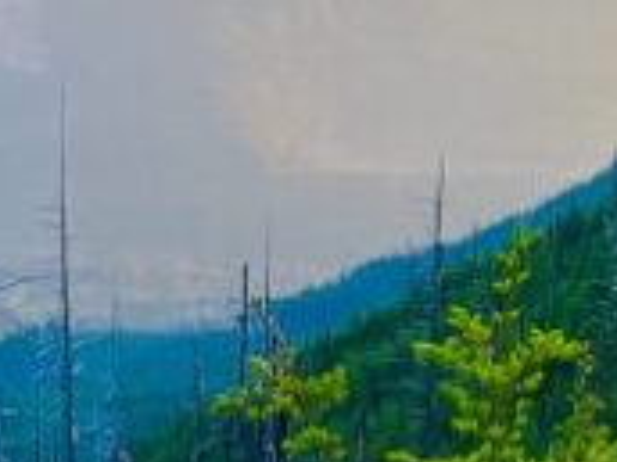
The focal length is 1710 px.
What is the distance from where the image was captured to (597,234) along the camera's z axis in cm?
8107

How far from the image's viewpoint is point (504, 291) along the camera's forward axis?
10052mm

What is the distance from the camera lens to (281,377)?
475 inches

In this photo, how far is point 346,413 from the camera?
7204 cm
